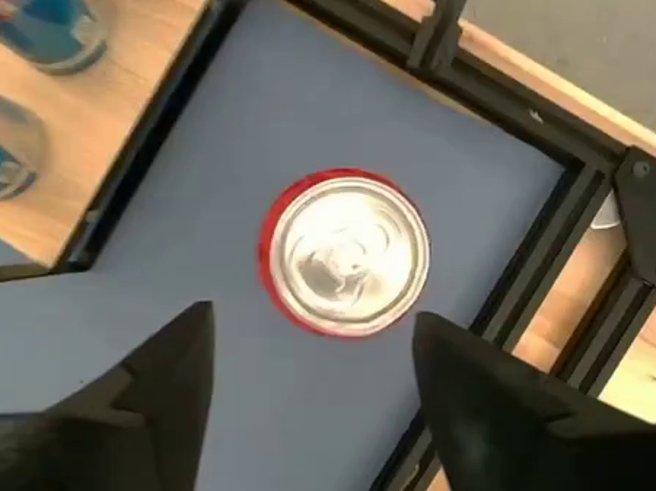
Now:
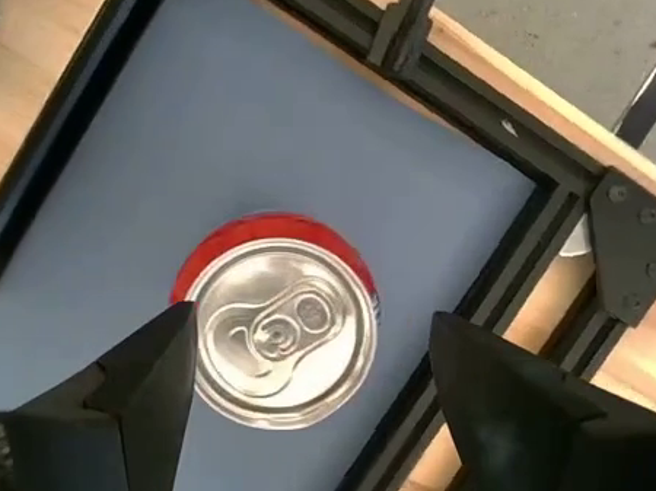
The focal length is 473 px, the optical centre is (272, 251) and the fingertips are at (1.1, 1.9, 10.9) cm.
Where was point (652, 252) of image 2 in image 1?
out of view
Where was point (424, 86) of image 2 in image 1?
[457, 83]
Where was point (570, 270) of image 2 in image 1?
[605, 240]
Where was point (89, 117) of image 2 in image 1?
[174, 119]
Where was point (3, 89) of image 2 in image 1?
[115, 97]
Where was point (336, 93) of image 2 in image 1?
[380, 96]
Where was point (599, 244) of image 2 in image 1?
[628, 216]
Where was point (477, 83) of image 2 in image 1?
[504, 79]
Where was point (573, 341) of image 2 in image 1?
[611, 307]
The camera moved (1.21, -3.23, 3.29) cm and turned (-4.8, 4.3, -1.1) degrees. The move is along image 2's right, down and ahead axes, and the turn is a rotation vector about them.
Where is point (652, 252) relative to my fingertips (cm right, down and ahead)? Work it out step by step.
Match in image 1: out of view, so can't triangulate
Estimated depth ≈ 22.0 cm
Right of the camera ≈ 17.9 cm
Down from the camera ≈ 0.1 cm
From the fingertips = (right, down, depth) - fingertips = (17.9, 0.1, 22.0) - (1.1, 1.9, 10.9) = (16.8, -1.8, 11.1) cm
Between the fingers? no
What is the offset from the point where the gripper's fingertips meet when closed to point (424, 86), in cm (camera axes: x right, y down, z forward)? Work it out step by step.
Match in image 1: (457, 83)
Lens distortion: small
Without the rotation = (457, 83) rotated by (4.8, -4.3, 1.1) degrees = (426, 45)
Shift in y = 45 - 86 = -41 px
Pixels from centre = 45 - 251 = -206 px
Depth = (focal length × move down - pixels from centre × move ahead) / shift = (473 × (-3.23) - (-206) × 3.29) / (-41) = (-1527.79 - (-677.74)) / (-41) = -850.05 / (-41) = 20.7 cm
Right of the camera = (x - centre x) × depth / focal length = (424 - 272) × 20.7 / 473 = 6.7 cm
Down from the camera = (y - centre y) × depth / focal length = (86 - 251) × 20.7 / 473 = -7.2 cm
From the fingertips = (right, down, depth) - fingertips = (6.7, -7.2, 20.7) - (1.1, 1.9, 10.9) = (5.6, -9.1, 9.8) cm
Between the fingers? no
